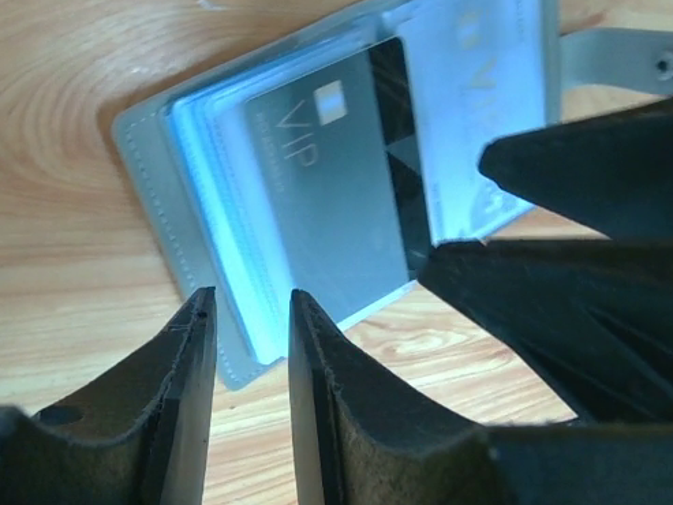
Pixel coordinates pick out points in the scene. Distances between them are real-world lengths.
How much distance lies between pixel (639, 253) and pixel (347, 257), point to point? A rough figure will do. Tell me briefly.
The straight-line distance between pixel (639, 253) and pixel (347, 257) is 10 cm.
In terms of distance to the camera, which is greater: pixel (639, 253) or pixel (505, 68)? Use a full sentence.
Given pixel (639, 253) and pixel (505, 68), the farther one from the lens is pixel (505, 68).
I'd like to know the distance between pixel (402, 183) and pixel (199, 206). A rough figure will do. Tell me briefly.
From pixel (402, 183) to pixel (199, 206) it is 7 cm.
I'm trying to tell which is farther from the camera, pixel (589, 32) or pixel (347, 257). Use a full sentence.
Of pixel (589, 32) and pixel (347, 257), the camera is farther from pixel (589, 32).
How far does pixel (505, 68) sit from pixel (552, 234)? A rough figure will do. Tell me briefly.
From pixel (552, 234) to pixel (505, 68) it is 9 cm.
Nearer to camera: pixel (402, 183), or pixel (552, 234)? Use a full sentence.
Pixel (402, 183) and pixel (552, 234) differ in depth, and the closer of them is pixel (402, 183).
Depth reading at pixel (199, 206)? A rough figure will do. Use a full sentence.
In this image, the depth of pixel (199, 206) is roughly 16 cm.
